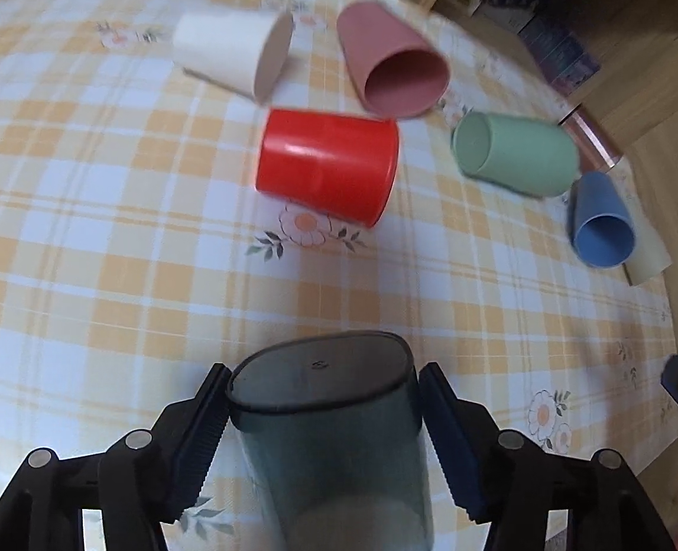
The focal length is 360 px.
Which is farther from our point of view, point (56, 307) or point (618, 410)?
point (618, 410)

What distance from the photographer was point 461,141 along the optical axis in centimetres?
27.8

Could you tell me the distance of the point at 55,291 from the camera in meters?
0.142

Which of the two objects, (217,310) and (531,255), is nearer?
(217,310)

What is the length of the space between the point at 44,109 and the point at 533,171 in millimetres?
373

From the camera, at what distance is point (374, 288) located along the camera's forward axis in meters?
0.214

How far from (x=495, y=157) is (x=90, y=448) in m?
0.315

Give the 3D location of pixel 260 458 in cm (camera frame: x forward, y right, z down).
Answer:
(9.8, -2.3, 5.5)

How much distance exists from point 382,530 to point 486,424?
0.048 m

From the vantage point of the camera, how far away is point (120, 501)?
51 mm

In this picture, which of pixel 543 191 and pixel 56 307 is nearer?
pixel 56 307

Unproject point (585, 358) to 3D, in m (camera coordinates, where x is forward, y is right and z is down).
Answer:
(0.281, 0.234, 0.078)

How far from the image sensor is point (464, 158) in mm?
276

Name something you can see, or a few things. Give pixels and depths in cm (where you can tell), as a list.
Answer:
- mint green cup [514,158]: 25.3 cm
- dusty pink tapered cup [391,61]
- round table [29,212]: 14.6 cm
- smoky grey translucent cup [328,463]: 9.2 cm
- matte cream cup [232,52]: 18.0 cm
- blue cup [600,220]

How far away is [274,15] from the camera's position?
0.580 ft

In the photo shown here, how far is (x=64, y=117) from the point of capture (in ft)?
0.554

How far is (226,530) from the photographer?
0.452ft

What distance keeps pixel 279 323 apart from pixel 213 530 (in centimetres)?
11.3
